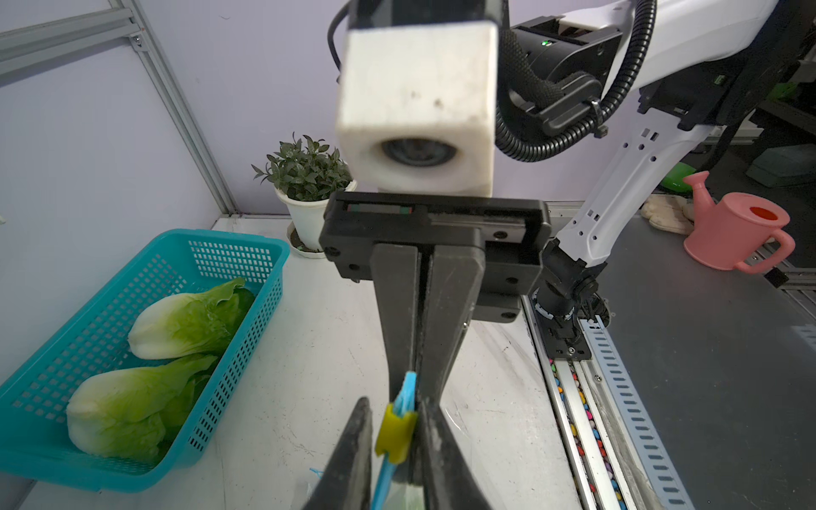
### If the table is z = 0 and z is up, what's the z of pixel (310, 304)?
around 0 inches

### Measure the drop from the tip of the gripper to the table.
around 14 inches

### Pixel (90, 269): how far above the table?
around 5 inches

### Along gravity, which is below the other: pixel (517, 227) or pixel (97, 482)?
pixel (97, 482)

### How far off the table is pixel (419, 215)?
around 15 inches

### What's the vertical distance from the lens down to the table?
around 18 inches

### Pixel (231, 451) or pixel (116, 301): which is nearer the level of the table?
pixel (231, 451)

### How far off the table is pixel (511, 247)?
around 14 inches

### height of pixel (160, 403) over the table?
around 4 inches

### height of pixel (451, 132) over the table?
around 17 inches

